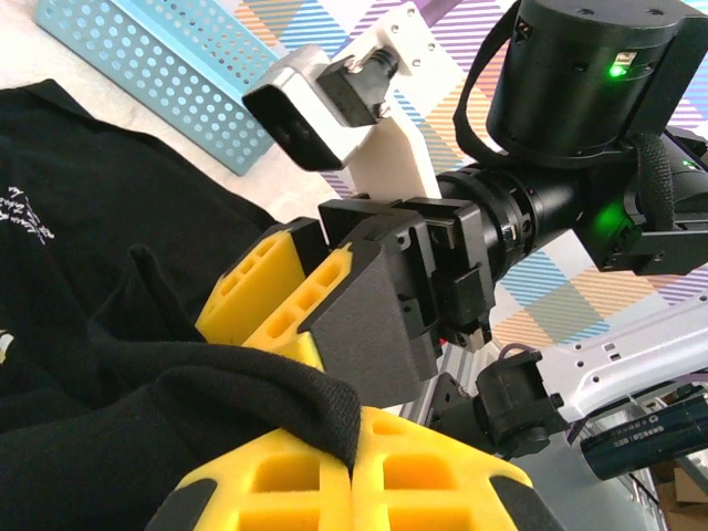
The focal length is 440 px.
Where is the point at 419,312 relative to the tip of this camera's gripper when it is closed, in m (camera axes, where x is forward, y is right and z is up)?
(0.065, 0.025, 0.019)

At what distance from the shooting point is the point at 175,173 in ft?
1.429

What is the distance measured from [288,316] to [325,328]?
0.016m

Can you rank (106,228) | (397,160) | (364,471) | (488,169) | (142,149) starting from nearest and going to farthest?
(364,471) < (397,160) < (488,169) < (106,228) < (142,149)

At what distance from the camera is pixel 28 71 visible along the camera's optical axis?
0.413 metres

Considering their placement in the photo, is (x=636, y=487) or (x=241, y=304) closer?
(x=241, y=304)

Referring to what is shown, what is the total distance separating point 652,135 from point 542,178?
46 mm

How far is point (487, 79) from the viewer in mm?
630

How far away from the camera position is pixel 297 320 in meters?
0.135

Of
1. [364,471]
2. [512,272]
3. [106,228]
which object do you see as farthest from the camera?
[512,272]

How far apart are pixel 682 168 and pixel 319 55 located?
0.190 metres

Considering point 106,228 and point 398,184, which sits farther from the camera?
point 106,228

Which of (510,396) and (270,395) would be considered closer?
(270,395)

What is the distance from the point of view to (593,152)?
182mm

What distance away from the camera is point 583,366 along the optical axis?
401 mm

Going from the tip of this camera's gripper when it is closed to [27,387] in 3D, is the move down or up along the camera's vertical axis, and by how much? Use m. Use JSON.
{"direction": "down", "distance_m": 0.034}

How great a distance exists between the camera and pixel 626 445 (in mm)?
683

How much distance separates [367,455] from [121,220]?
0.346m

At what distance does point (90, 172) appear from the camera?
35.7cm

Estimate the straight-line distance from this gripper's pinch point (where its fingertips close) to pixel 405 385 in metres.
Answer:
0.063

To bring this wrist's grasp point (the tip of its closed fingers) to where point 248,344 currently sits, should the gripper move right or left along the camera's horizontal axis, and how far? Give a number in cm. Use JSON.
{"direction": "left", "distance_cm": 3.3}

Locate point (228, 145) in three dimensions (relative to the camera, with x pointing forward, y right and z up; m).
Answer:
(0.514, -0.141, 0.144)

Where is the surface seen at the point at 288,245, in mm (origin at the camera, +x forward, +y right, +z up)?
(191, -26, 10)

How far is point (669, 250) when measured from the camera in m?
0.204

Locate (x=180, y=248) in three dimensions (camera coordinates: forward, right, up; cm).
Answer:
(38.8, -14.9, 1.7)

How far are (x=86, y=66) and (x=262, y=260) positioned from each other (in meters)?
0.435

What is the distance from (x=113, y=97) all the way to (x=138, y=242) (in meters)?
0.221
